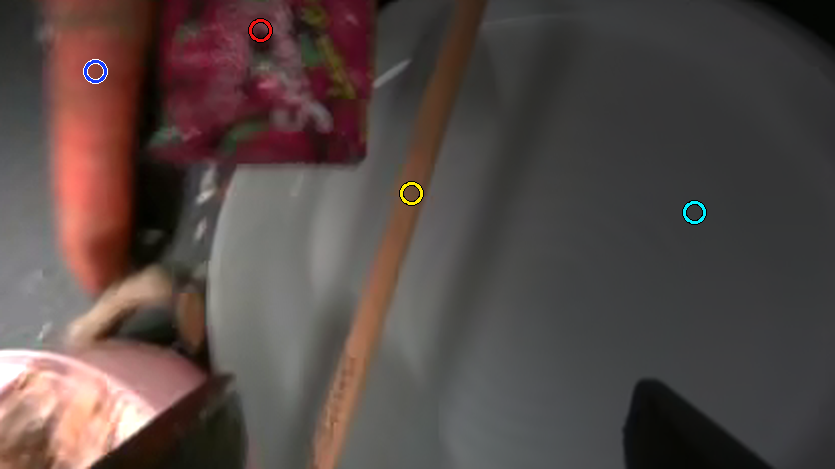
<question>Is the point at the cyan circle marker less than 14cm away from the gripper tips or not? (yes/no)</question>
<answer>Yes.</answer>
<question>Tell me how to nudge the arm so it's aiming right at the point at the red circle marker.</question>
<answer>Correction is 4.4cm left and 3.3cm up.</answer>
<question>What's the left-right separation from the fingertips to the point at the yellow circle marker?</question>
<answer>Roughly 0.4cm left.</answer>
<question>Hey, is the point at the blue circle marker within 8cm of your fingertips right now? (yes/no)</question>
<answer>No.</answer>
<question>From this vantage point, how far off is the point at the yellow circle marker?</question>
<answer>Roughly 16.5cm.</answer>
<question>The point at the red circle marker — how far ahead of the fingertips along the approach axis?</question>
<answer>Roughly 9.8cm ahead of the tips.</answer>
